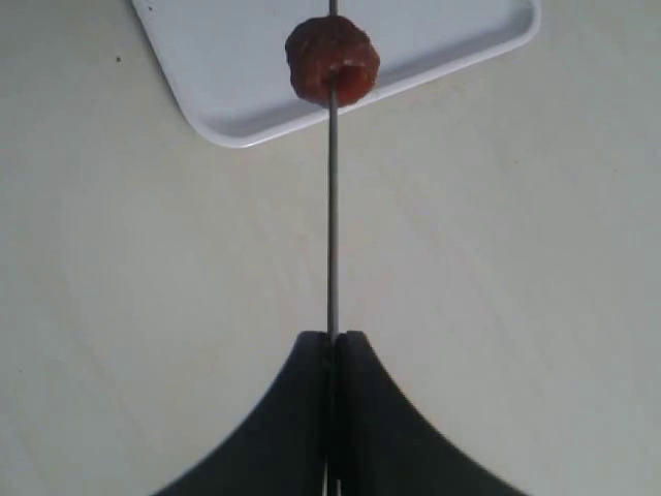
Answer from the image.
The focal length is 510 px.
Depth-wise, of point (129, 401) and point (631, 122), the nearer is point (129, 401).
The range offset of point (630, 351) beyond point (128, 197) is 2 inches.
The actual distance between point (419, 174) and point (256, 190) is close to 4 inches.
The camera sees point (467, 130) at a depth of 13 inches.
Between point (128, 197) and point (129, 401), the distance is 4 inches.
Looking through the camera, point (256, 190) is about 12 inches away.
